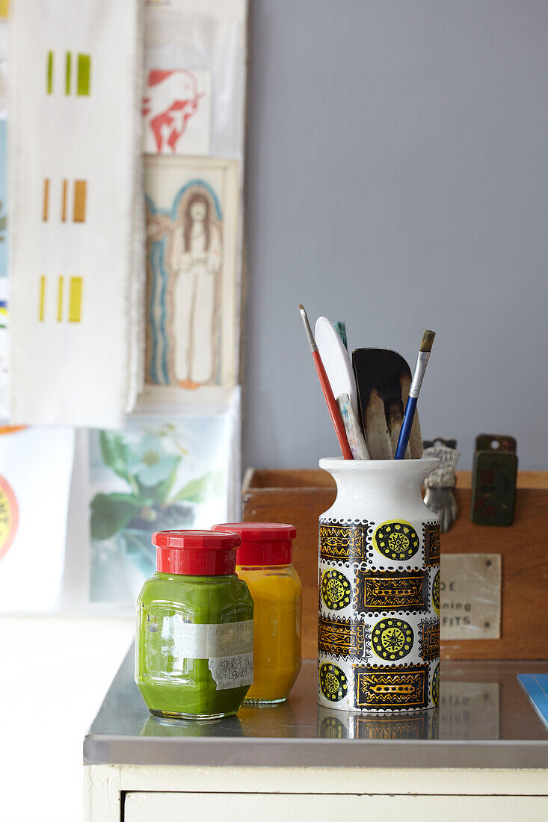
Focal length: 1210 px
Planning a pinch grasp on the paintbrush at (327, 389): how wide is it, in metres?
Answer: 0.007 m
Do you know how wide the glass jar of green paint at (194, 627) is, in metres?
Answer: 0.088 m
What is the length of the glass jar of yellow paint at (271, 607) at its widest or tallest, whichever is longer, in metres?
Answer: 0.147 m
For my lab report, what is the width of the patterned ceramic vase at (379, 589), in metres?
Answer: 0.095 m
Counting whichever dimension is longest, which is bigger, the patterned ceramic vase at (379, 589) or the glass jar of green paint at (194, 627)?
Answer: the patterned ceramic vase
Estimate the physical length of the red plastic lid at (196, 552) from the picture. Measure in metres.
Answer: 0.061 m
